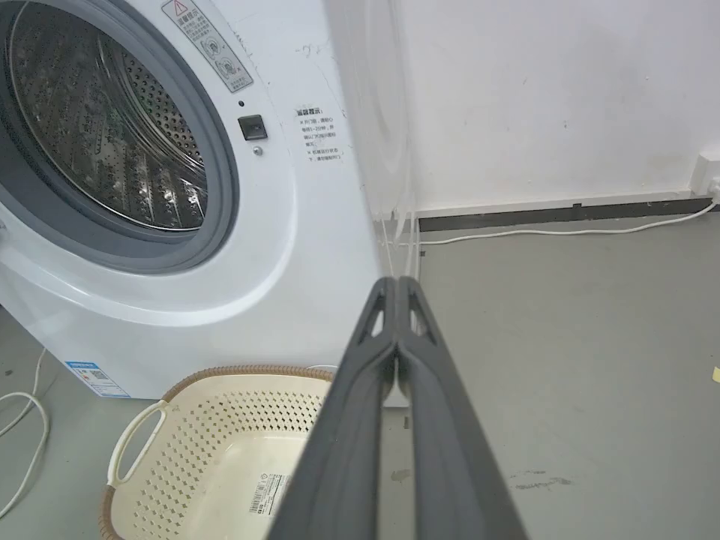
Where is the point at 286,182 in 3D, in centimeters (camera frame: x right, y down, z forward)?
(-7.5, -8.9, 37.5)

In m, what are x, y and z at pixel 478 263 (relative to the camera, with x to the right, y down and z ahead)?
(0.279, -0.016, 0.850)

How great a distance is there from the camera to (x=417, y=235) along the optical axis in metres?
0.86

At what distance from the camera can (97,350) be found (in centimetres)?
61.5

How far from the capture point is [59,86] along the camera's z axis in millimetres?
552

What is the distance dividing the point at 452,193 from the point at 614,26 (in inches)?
17.57

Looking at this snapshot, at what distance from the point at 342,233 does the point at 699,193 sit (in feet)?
2.92

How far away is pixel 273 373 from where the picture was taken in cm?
54.2

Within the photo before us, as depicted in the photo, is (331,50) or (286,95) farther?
(286,95)

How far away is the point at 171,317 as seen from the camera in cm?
53.8

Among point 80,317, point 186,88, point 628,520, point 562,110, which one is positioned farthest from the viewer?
point 562,110

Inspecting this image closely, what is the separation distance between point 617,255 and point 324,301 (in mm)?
697

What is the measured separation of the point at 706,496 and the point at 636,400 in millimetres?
146

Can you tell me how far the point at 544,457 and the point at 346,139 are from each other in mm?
508

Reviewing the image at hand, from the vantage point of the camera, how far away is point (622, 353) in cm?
60.2

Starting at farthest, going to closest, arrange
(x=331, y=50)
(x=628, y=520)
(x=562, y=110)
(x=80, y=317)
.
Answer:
(x=562, y=110), (x=80, y=317), (x=628, y=520), (x=331, y=50)

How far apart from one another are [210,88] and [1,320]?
1.19 metres

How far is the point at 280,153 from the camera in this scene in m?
0.36

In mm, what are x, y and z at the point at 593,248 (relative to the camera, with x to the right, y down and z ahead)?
(536, -50, 806)

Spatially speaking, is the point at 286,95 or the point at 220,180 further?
the point at 220,180

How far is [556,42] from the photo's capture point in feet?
2.18

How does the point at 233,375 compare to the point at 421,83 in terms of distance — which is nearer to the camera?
the point at 233,375

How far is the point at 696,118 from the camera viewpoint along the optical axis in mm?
699
